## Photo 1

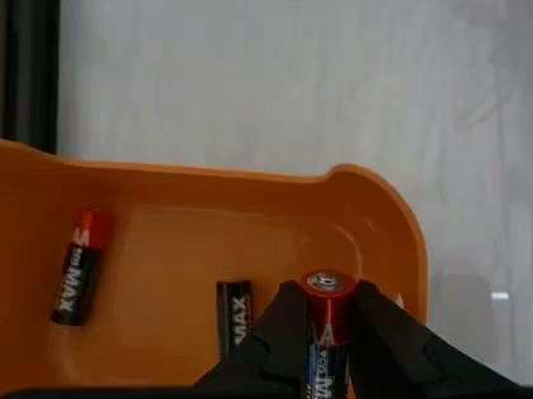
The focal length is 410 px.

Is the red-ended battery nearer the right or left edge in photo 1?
Left
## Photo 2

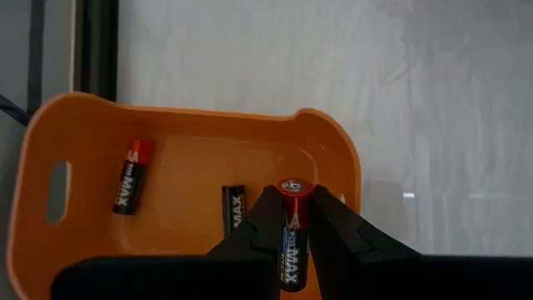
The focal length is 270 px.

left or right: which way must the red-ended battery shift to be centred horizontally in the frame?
Right
